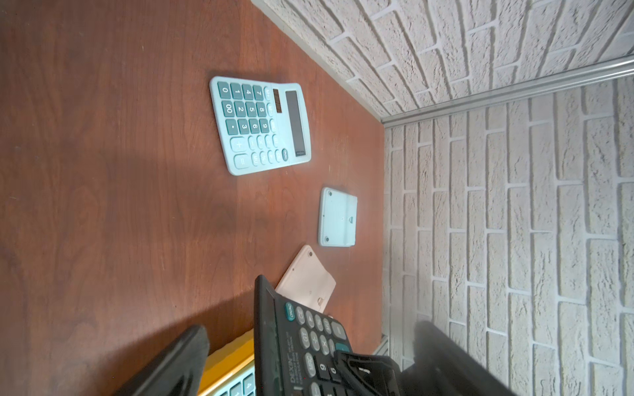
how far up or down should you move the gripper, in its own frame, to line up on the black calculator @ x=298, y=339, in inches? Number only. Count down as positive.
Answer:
3.6
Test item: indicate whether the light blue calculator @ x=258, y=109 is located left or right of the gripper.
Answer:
left
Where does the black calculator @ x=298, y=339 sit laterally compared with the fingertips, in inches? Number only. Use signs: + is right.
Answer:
-0.5
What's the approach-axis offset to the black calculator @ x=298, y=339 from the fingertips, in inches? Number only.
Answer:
2.2
